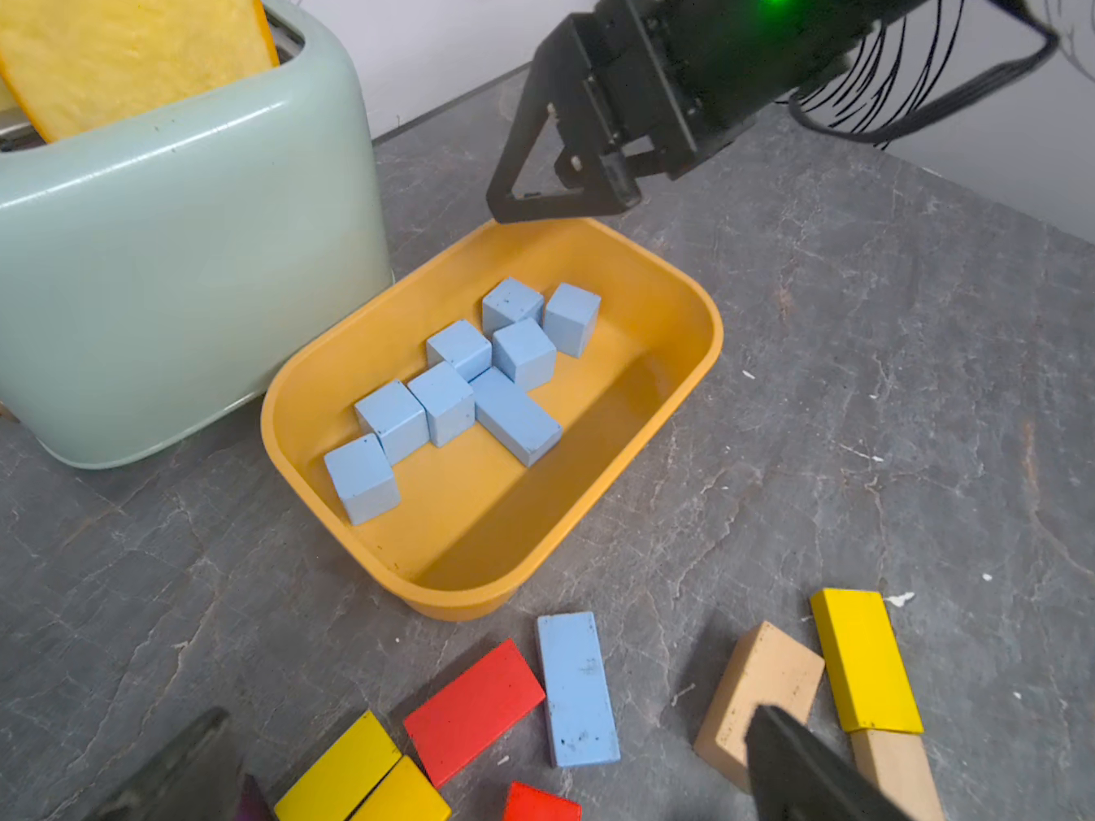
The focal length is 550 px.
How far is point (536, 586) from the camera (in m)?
0.291
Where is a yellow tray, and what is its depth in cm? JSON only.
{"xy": [482, 519], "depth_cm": 30.8}
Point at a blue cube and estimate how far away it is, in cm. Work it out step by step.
Position in the image: (439, 387)
Endpoints: (430, 367), (459, 434)
Apparent size = √((459 - 430)² + (434 - 367)²) = 73 px
True size ≈ 4.1 cm
Depth = focal length · true size / apparent size = 550 · 4.1 / 73 = 30.9 cm
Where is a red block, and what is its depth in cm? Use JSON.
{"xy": [476, 708], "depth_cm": 24.5}
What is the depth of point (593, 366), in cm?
37.2
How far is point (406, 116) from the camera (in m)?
0.568
